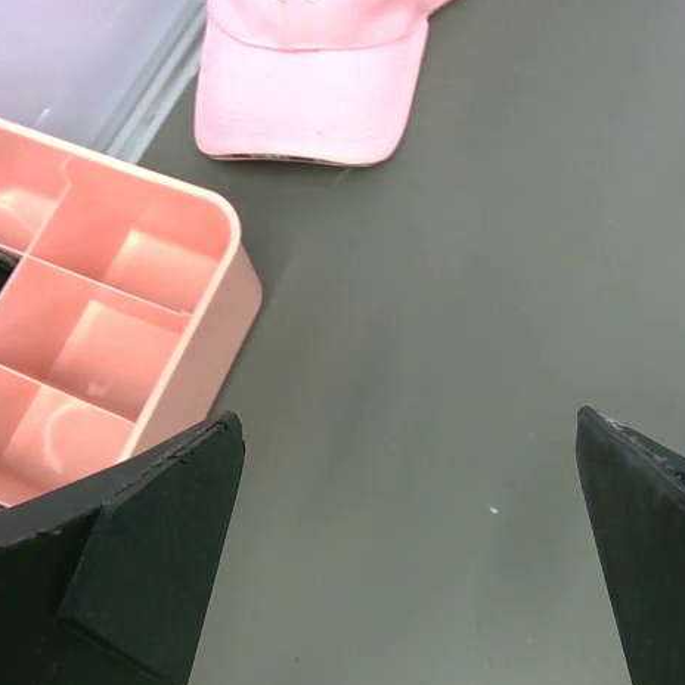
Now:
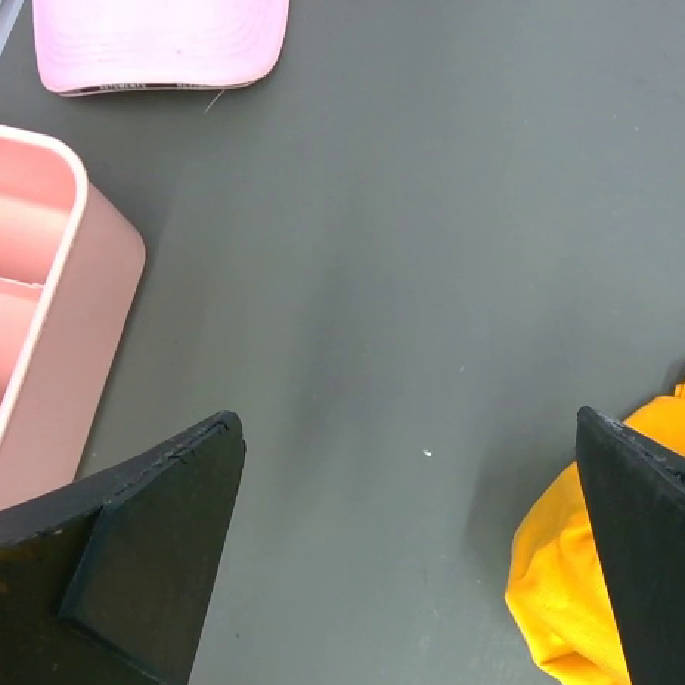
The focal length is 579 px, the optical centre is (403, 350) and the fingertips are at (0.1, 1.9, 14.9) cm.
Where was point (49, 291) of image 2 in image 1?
[196, 319]
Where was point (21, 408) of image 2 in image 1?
[155, 417]
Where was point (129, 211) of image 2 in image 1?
[255, 261]
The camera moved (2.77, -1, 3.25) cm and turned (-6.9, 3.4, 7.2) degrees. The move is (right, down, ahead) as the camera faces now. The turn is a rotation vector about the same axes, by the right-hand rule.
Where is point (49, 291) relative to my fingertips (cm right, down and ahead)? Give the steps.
Same point in image 1: (196, 319)
Lens distortion: small
With the camera's turn undone = (196, 319) rotated by (6.9, -3.4, -7.2) degrees = (147, 276)
Parallax in x = 147 − 49 = 98 px
Pixels from centre = 147 − 403 = -256 px
Depth = (focal length × move right − pixels from centre × move ahead) / parallax = (579 × 2.77 − (-256) × 3.25) / 98 = (1603.83 − (-832)) / 98 = 2435.83 / 98 = 24.9 cm
Right of the camera ≈ -15.5 cm
Down from the camera ≈ -2.6 cm
Offset = (right, down, depth) − fingertips = (-15.5, -2.6, 24.9) − (0.1, 1.9, 14.9) = (-15.6, -4.5, 10.0) cm
Between the fingers? no
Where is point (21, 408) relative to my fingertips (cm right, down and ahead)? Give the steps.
Same point in image 1: (155, 417)
Lens distortion: small
With the camera's turn undone = (155, 417) rotated by (6.9, -3.4, -7.2) degrees = (122, 381)
Parallax in x = 122 − 21 = 101 px
Pixels from centre = 122 − 403 = -281 px
Depth = (focal length × move right − pixels from centre × move ahead) / parallax = (579 × 2.77 − (-281) × 3.25) / 101 = (1603.83 − (-913.25)) / 101 = 2517.08 / 101 = 24.9 cm
Right of the camera ≈ -16.7 cm
Down from the camera ≈ 2.5 cm
Offset = (right, down, depth) − fingertips = (-16.7, 2.5, 24.9) − (0.1, 1.9, 14.9) = (-16.8, 0.6, 10.0) cm
Between the fingers? no
